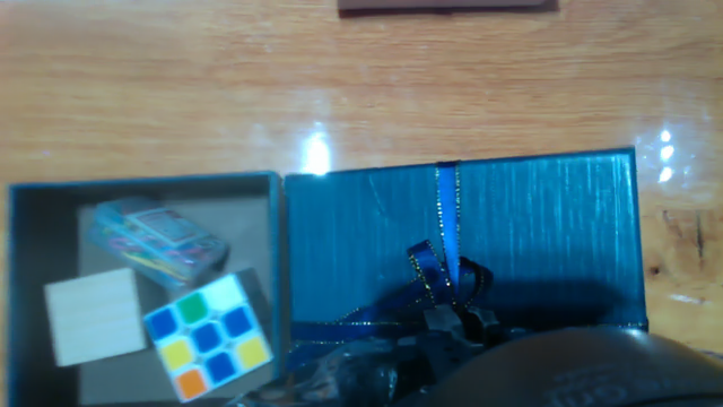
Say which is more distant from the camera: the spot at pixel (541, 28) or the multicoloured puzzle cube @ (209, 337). spot at pixel (541, 28)
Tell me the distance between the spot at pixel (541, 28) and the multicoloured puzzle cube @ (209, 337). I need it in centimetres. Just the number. 30.5
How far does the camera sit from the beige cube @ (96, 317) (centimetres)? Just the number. 29.6
